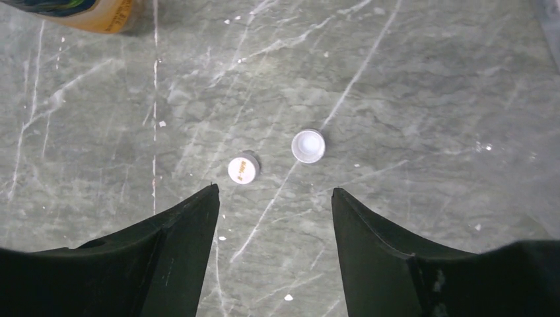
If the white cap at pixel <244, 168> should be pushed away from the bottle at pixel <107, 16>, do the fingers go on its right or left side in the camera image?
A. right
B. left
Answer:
B
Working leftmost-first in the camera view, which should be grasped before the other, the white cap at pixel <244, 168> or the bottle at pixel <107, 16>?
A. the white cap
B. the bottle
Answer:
B
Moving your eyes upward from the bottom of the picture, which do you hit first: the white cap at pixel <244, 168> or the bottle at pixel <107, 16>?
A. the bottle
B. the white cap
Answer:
B
